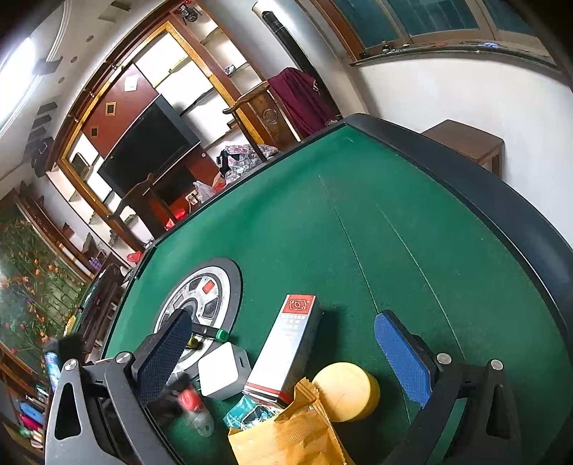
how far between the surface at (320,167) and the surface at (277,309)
approx. 0.280 metres
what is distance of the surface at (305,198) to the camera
approx. 0.339 metres
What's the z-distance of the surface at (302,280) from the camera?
approx. 0.228 metres
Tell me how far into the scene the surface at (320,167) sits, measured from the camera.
approx. 0.387 metres
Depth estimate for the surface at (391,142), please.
approx. 0.304 metres
